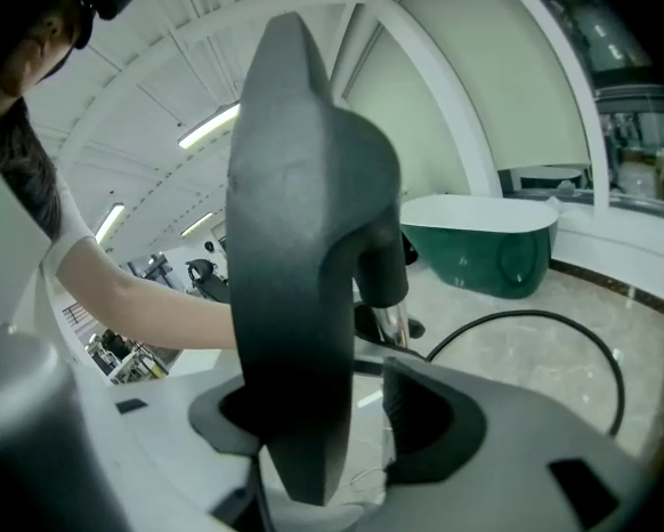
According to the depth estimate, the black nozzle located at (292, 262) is 0.072 m from the camera.
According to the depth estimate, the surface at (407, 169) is 1.883 m from the camera.
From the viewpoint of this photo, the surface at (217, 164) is 2.754 m away.
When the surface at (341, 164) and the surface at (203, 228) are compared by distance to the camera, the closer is the surface at (341, 164).
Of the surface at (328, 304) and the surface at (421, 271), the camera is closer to the surface at (328, 304).
